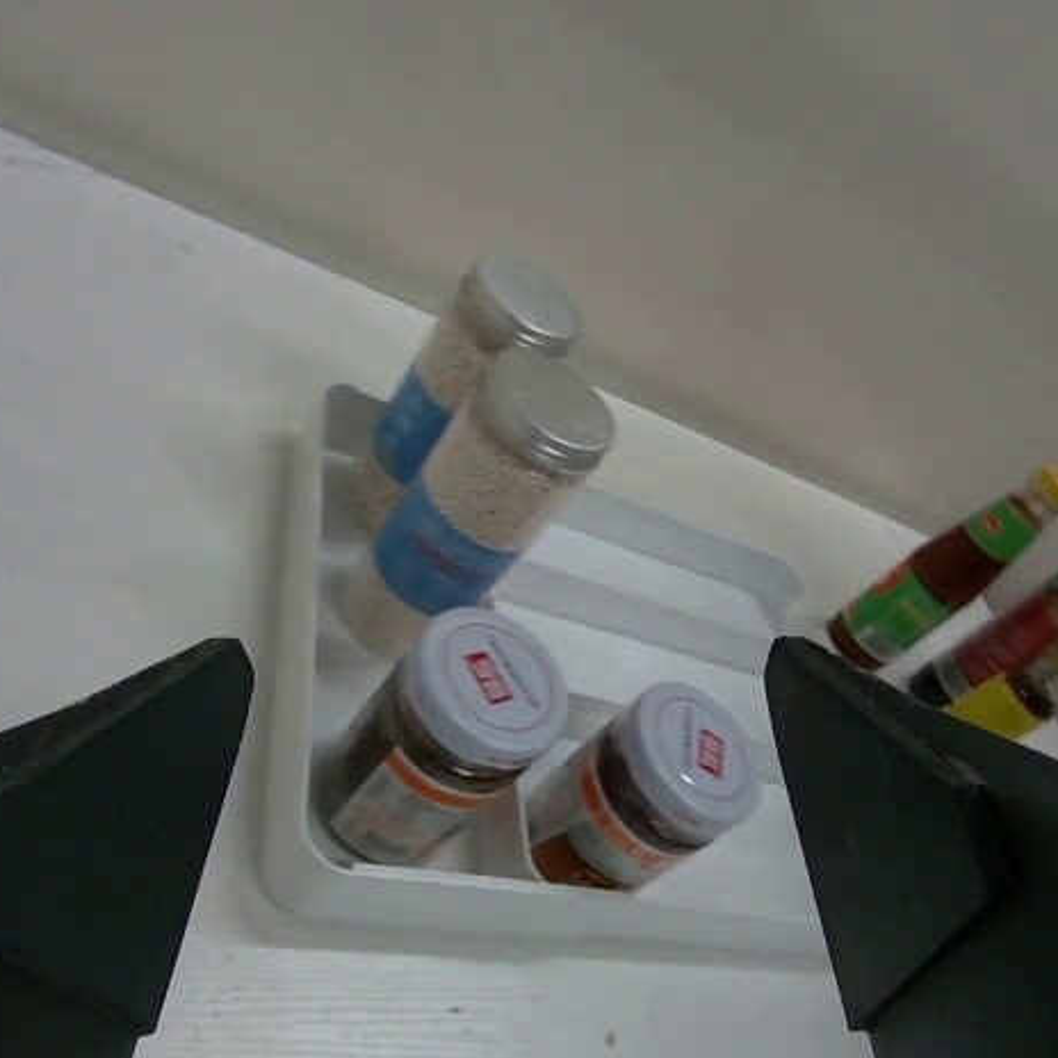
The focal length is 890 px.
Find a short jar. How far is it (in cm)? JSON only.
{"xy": [466, 712], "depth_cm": 29.5}
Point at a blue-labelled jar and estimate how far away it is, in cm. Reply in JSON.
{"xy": [507, 306], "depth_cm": 37.9}
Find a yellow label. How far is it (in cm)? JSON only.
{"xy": [993, 707], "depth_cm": 54.8}
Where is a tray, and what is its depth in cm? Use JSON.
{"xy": [637, 598], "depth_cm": 50.2}
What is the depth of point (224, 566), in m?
0.403
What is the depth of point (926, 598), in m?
0.612
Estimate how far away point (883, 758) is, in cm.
9.9
